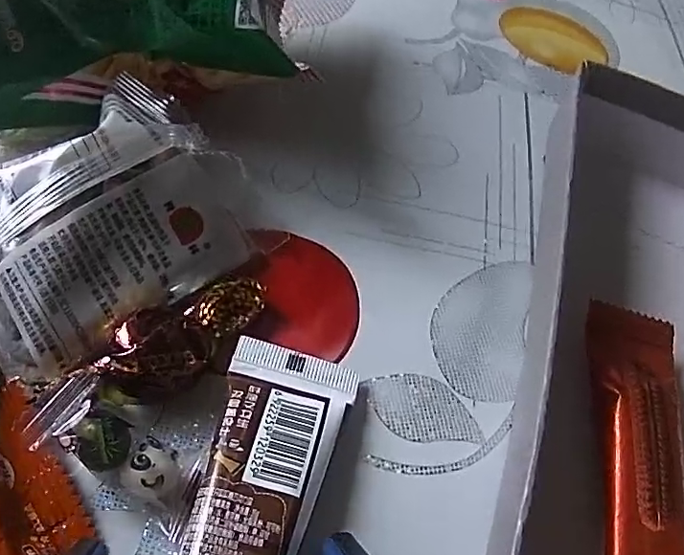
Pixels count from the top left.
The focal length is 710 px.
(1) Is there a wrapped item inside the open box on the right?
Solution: Yes, a wrapped item is inside the box.
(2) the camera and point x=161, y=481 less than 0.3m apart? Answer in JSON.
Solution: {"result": true}
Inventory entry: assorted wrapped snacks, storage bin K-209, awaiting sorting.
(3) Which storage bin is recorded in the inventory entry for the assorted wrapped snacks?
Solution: The recorded storage bin is K-209.
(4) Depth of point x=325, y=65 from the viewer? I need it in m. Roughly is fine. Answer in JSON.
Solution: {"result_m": 0.28}
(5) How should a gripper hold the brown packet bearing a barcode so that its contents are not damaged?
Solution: Gently, with light pressure.
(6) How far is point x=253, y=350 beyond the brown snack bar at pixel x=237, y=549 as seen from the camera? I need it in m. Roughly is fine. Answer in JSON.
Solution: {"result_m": 0.04}
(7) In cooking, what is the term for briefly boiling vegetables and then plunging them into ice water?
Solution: Blanching.
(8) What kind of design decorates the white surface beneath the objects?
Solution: The white surface is decorated with a design of leaves, stems and rounded shapes.
